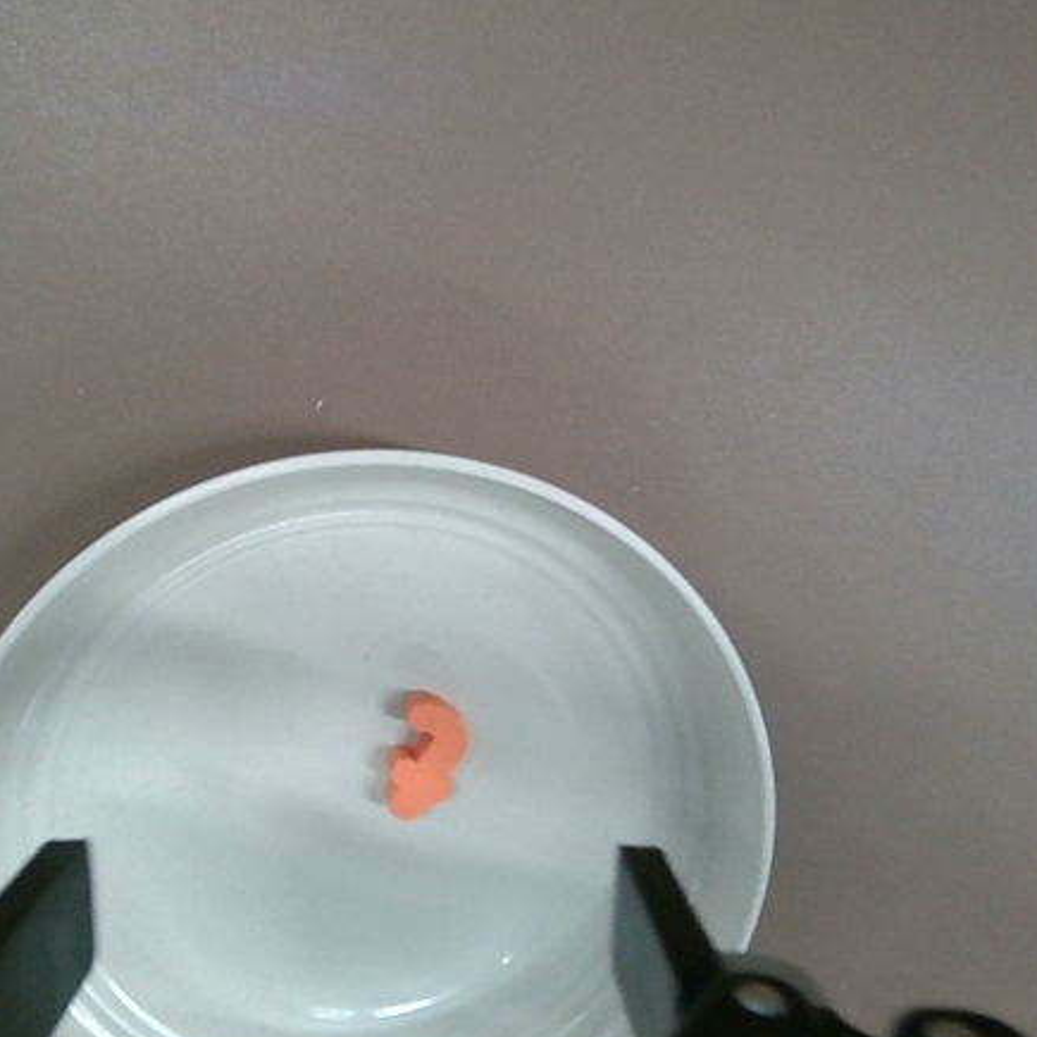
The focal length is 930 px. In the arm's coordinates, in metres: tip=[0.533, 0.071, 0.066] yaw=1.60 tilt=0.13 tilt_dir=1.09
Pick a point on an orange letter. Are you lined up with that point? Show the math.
Orange letter: pixel (427, 756)
Spot straight below the gripper: (345, 728)
Offset right in the picture ≈ 0.020 m
Offset up in the picture ≈ -0.008 m
Picture right, in the arm's axes = (cos(yaw), sin(yaw)) = (cos(1.60), sin(1.60)) = (-0.029, 1.000)
Picture up, in the arm's axes = (-sin(yaw), cos(yaw)) = (-1.000, -0.029)
Move = offset right · picture right + offset up · picture up = 0.020 · (-0.029, 1.000) + (-0.008) · (-1.000, -0.029) = (0.007, 0.020) m
Target = tip + move = (0.533, 0.071) + (0.007, 0.020) = (0.540, 0.091) m
Length of the move = √(0.007² + 0.020²) = 0.021 m
Lined up (within 0.02 m)? 0.021 ≥ 0.02, so no
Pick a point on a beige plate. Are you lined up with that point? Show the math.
Beige plate: pixel (132, 651)
Spot straight below the gripper: (345, 728)
Offset right in the picture ≈ -0.049 m
Offset up in the picture ≈ 0.022 m
Picture right, in the arm's axes = (cos(yaw), sin(yaw)) = (cos(1.60), sin(1.60)) = (-0.029, 1.000)
Picture up, in the arm's axes = (-sin(yaw), cos(yaw)) = (-1.000, -0.029)
Move = offset right · picture right + offset up · picture up = -0.049 · (-0.029, 1.000) + 0.022 · (-1.000, -0.029) = (-0.021, -0.050) m
Target = tip + move = (0.533, 0.071) + (-0.021, -0.050) = (0.512, 0.021) m
Length of the move = √((-0.021)² + (-0.050)²) = 0.054 m
Lined up (within 0.02 m)? 0.054 ≥ 0.02, so no
